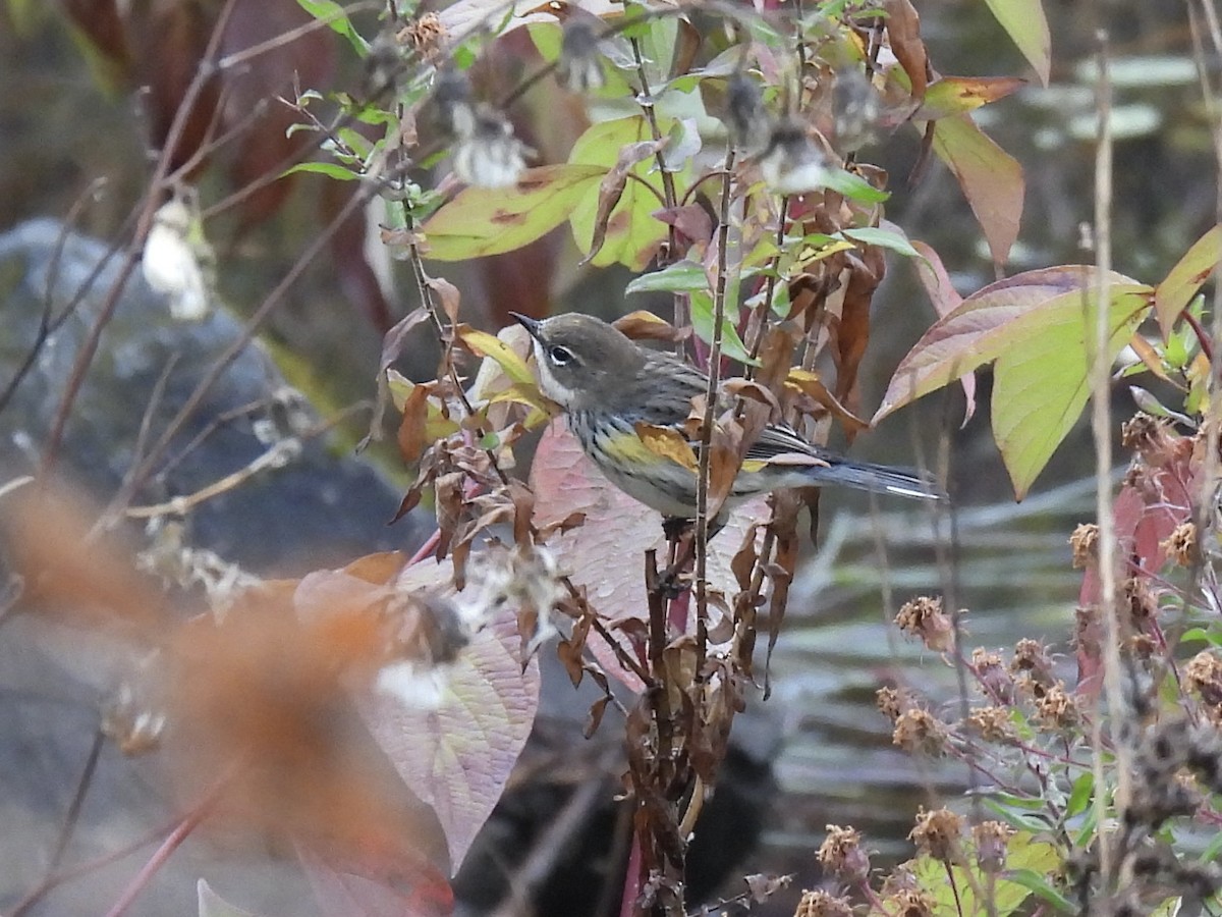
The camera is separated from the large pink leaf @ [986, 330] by 58.1cm.
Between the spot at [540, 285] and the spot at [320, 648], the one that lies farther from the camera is the spot at [540, 285].
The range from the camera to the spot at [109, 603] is 52.9cm.
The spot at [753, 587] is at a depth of 58.7cm.
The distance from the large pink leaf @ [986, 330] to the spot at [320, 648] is 18.5cm.
